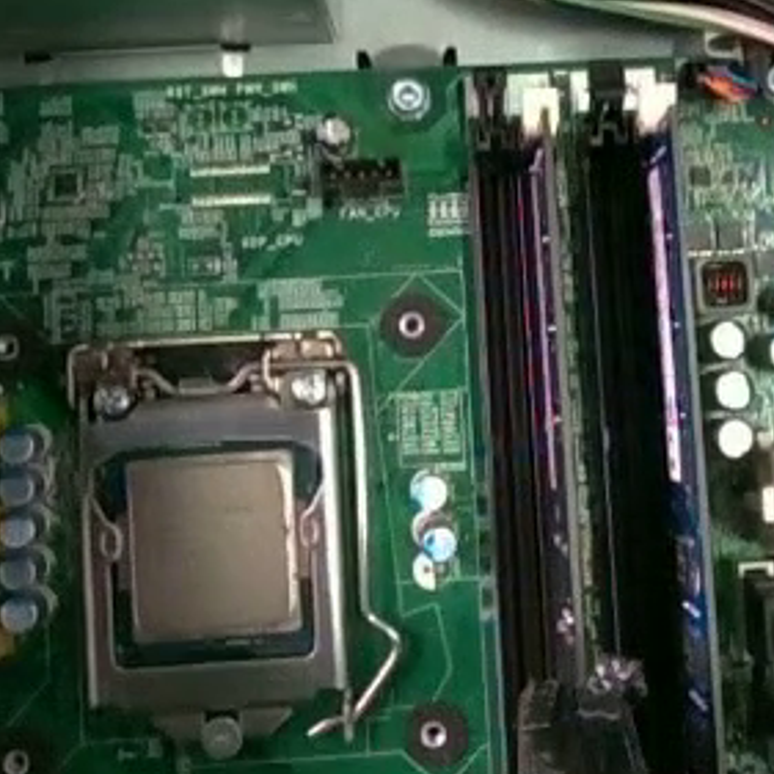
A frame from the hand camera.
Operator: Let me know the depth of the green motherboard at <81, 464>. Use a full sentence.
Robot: In camera coordinates, the green motherboard at <81, 464> has a depth of 19.7 centimetres.
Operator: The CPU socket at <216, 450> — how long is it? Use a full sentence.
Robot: The longest side of the CPU socket at <216, 450> is approximately 6.7 centimetres.
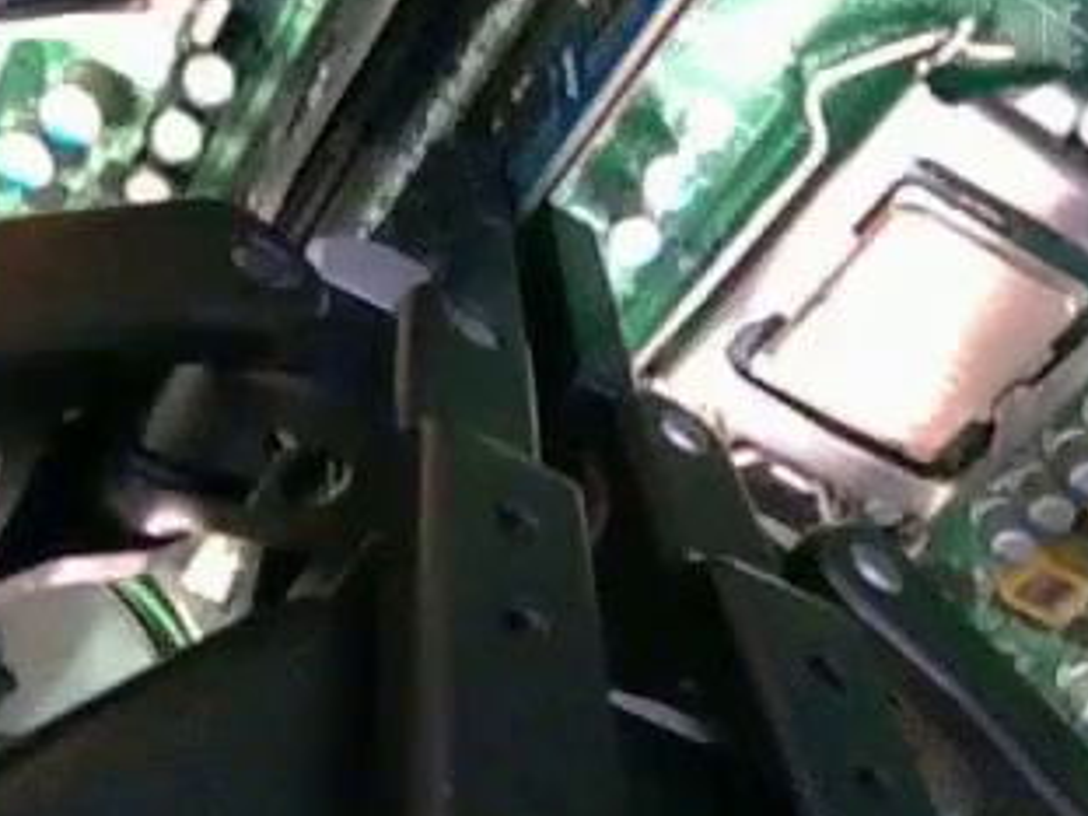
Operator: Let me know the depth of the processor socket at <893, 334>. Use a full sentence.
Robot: In camera coordinates, the processor socket at <893, 334> has a depth of 17.9 centimetres.
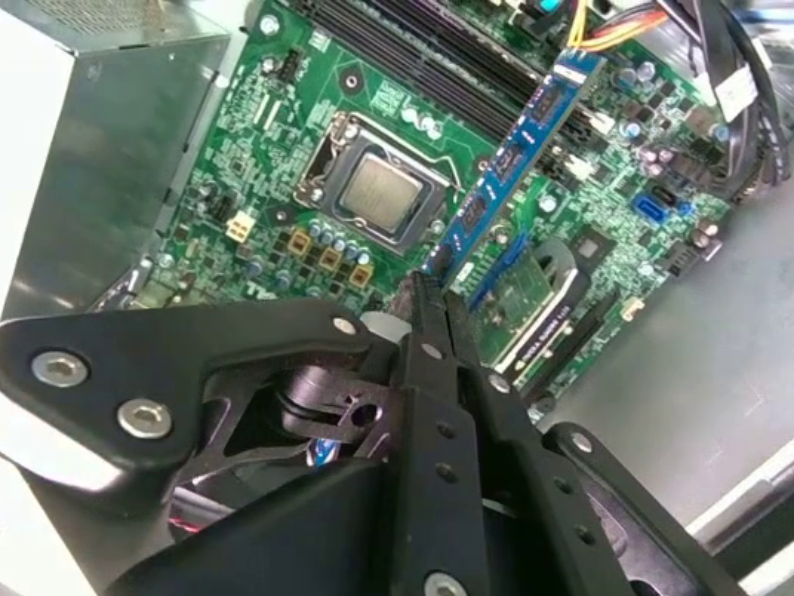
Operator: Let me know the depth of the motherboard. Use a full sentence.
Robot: In camera coordinates, the motherboard has a depth of 28.1 centimetres.
